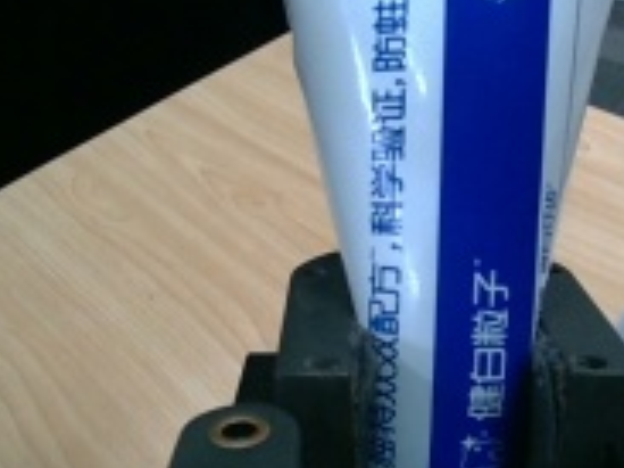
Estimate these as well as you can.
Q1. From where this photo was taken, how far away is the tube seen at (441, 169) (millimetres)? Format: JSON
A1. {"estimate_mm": 76}

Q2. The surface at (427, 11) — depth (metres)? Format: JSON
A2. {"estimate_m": 0.073}

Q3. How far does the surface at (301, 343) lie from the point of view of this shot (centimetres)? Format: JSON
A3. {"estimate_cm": 7.9}

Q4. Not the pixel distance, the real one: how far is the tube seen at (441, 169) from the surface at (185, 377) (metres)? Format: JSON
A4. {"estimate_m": 0.314}

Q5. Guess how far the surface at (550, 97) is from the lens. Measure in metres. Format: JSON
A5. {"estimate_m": 0.074}

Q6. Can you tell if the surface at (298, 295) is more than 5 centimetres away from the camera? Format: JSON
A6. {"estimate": true}

